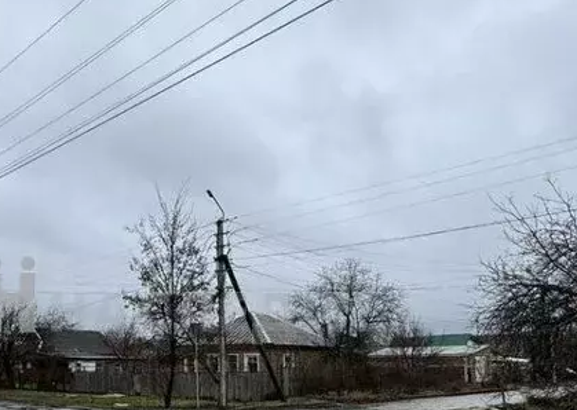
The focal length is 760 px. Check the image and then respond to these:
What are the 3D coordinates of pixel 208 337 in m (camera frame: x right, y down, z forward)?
(-4.01, 6.68, 37.18)

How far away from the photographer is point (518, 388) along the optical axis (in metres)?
25.2

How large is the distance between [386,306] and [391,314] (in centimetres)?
107

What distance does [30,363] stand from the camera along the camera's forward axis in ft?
162

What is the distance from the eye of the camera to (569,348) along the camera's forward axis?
2004 centimetres

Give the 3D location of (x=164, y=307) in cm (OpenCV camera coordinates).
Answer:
(-502, 418, 2999)

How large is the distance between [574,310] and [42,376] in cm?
3621

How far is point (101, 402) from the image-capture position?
32.8 metres

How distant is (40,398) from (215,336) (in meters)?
9.76

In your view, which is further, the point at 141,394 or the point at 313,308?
the point at 313,308

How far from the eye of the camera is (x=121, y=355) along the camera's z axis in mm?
48685

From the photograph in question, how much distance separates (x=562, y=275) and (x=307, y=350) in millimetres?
38277

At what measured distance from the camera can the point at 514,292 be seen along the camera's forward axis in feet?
68.7

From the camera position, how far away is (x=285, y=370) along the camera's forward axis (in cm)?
3719

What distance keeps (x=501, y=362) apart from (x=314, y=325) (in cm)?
2837

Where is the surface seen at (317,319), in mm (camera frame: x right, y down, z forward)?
(1808, 7789, 50747)

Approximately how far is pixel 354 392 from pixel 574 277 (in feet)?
66.6

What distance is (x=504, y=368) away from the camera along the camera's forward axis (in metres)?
26.3

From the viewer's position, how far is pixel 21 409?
29.1m
